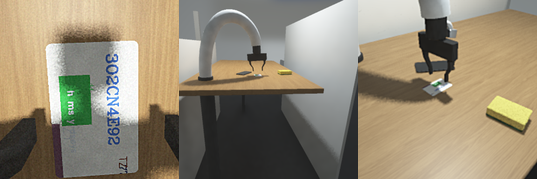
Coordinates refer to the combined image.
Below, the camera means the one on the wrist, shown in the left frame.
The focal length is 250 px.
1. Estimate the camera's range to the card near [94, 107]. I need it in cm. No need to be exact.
15 centimetres
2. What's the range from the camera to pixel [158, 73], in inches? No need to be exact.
6 inches
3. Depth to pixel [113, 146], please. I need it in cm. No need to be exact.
16 centimetres
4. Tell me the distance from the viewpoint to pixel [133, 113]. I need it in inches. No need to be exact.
6 inches
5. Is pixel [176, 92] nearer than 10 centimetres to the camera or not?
no
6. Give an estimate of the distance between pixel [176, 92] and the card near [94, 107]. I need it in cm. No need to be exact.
5 centimetres
